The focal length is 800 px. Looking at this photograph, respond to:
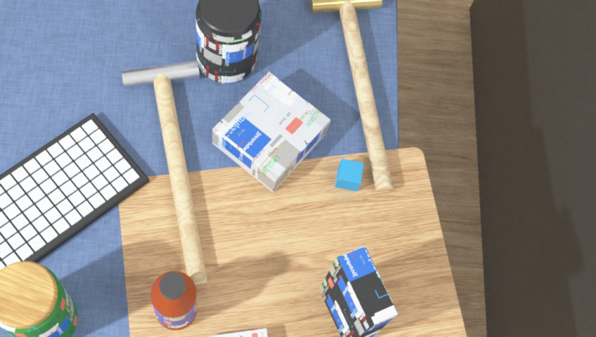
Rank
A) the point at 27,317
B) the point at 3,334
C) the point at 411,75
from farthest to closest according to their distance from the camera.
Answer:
the point at 411,75
the point at 3,334
the point at 27,317

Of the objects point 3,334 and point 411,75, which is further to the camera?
point 411,75

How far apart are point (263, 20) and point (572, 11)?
583mm

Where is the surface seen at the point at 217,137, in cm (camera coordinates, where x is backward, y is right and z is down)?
(-111.9, -11.3, -4.3)

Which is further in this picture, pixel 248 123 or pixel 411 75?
pixel 411 75

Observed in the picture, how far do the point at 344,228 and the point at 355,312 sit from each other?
0.197 m

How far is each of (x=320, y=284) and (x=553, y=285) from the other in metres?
0.547

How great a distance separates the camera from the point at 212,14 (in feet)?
3.503

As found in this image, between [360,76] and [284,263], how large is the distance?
30.4 centimetres

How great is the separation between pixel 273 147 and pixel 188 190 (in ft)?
0.429

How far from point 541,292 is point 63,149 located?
0.898 meters

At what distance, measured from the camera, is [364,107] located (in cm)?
117.4

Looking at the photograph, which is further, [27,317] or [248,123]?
[248,123]

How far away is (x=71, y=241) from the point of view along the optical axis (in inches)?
42.45

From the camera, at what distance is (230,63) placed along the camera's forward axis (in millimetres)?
1131

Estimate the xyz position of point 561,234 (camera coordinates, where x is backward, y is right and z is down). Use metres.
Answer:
(-1.413, 0.465, 0.116)

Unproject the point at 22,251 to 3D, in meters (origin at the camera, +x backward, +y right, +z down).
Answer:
(-1.047, -0.361, 0.109)

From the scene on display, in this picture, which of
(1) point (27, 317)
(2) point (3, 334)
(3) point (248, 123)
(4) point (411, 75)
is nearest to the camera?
(1) point (27, 317)

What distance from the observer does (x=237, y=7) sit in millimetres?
1076

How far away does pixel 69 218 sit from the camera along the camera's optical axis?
3.512 feet

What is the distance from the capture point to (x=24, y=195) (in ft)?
3.529

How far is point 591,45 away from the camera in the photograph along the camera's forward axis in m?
1.349

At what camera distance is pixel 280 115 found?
1.123 meters
